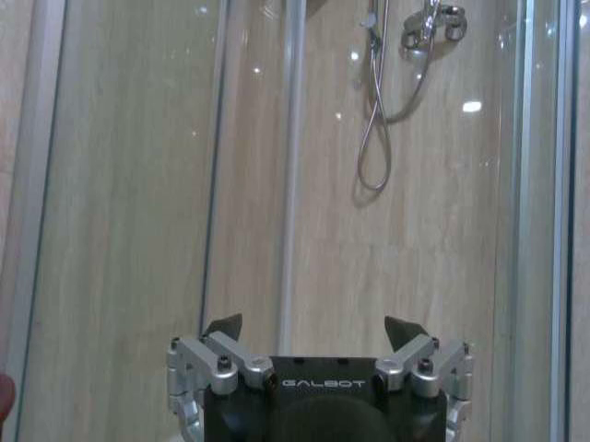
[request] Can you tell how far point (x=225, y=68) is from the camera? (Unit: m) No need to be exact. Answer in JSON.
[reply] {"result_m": 0.97}
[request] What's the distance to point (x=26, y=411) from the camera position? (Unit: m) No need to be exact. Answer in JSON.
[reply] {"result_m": 0.54}
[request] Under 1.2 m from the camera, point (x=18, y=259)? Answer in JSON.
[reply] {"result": true}
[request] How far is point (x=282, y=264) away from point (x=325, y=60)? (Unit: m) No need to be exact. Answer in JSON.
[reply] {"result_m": 0.67}
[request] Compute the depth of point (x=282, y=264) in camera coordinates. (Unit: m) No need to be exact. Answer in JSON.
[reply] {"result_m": 1.24}
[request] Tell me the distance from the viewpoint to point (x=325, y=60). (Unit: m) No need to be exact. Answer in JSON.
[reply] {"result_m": 1.27}
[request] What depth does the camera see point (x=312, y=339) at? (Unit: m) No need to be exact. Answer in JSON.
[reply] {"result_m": 1.15}
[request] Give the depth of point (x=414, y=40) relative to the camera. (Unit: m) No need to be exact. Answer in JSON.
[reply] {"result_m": 1.12}
